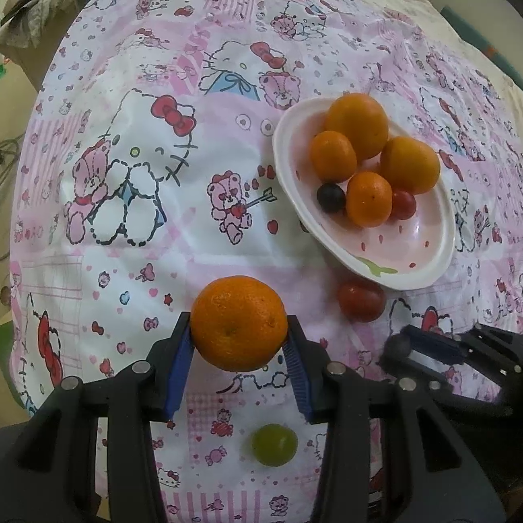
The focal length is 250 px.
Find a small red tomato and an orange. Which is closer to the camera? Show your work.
Small red tomato: pixel (402, 204), depth ≈ 17.6 cm
Orange: pixel (239, 323), depth ≈ 9.8 cm
Comparison: 9.8 < 17.6
Closer: orange
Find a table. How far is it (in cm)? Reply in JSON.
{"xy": [139, 250], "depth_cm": 14.9}
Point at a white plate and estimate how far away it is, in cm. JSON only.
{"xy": [417, 266], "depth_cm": 16.8}
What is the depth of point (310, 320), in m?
0.165
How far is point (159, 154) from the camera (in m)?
0.162
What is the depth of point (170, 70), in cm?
18.4
